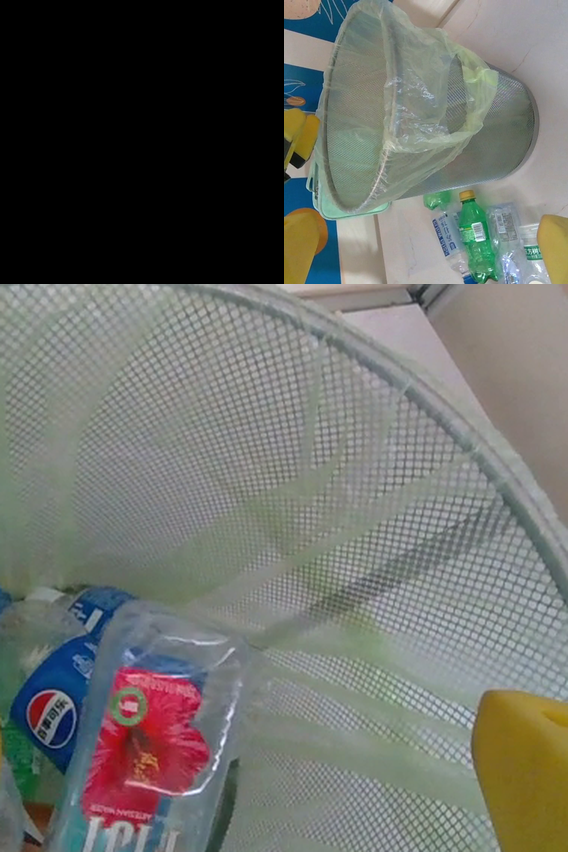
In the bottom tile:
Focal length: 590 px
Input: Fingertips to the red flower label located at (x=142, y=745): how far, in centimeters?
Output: About 12.5 cm
